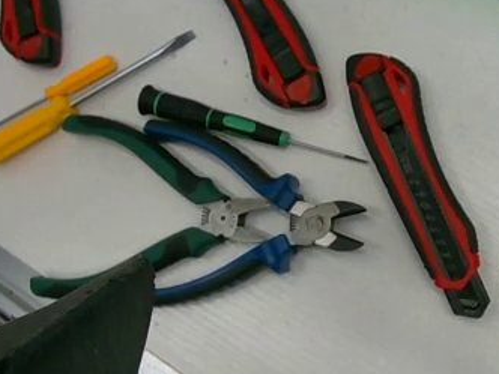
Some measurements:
Input: If a cloth were dragged sideways across the view toward the right, which would be the final one it met, the green-black precision screwdriver at [224, 117] or the yellow screwdriver at [48, 107]?
A) the green-black precision screwdriver B) the yellow screwdriver
Output: A) the green-black precision screwdriver
Input: Seen from the camera, does reaching the yellow screwdriver at [48, 107] from its left put the hand between the green-black precision screwdriver at [224, 117] and the yellow screwdriver at [48, 107]?
A) yes B) no
Output: B) no
